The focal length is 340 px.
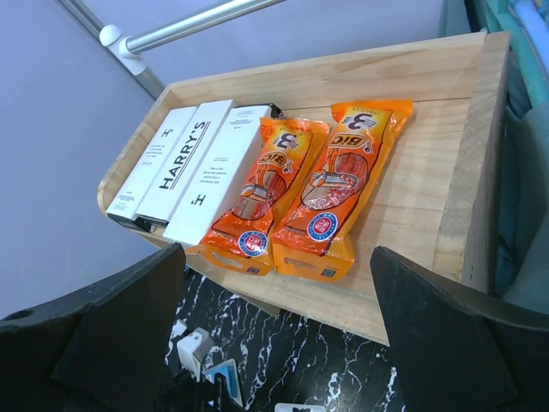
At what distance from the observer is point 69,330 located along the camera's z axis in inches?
2.76

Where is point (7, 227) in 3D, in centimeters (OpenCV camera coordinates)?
(-55.1, 3.5, 67.6)

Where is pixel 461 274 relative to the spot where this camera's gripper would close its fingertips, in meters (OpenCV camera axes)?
(0.101, 0.015, 0.030)

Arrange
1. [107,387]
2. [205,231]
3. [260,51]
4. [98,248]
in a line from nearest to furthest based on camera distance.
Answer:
[107,387] → [205,231] → [260,51] → [98,248]

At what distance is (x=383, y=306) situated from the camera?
130 millimetres

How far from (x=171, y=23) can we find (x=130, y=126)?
1.844 feet

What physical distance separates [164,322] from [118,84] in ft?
2.824

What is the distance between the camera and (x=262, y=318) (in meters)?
0.759

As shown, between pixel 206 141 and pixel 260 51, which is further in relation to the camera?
pixel 260 51

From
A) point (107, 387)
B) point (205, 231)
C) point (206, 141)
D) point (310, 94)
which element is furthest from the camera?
point (206, 141)

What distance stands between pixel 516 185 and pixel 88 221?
84.4 cm

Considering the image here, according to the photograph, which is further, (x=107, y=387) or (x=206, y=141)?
(x=206, y=141)

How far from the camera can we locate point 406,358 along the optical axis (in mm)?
107

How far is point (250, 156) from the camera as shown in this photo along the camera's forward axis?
0.336 meters

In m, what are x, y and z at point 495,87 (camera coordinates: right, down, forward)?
(0.144, -0.081, 0.220)

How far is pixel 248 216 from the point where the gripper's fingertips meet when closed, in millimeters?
147

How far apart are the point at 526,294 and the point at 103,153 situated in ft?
2.812

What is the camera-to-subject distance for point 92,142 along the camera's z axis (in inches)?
31.16

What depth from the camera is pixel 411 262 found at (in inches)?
4.71

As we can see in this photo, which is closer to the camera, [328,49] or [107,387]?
[107,387]

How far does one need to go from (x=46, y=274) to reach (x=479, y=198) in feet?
2.787

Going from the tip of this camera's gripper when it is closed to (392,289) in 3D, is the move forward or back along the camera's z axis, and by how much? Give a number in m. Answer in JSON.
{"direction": "back", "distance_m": 0.030}

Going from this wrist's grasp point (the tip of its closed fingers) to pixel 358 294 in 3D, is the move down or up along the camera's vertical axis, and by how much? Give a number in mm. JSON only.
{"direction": "down", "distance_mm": 43}

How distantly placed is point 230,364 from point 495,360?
0.751m

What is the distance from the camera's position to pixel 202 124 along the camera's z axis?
402 millimetres

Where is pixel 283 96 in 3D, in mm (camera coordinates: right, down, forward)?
(6, -126, 375)

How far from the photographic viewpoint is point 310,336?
0.686 meters
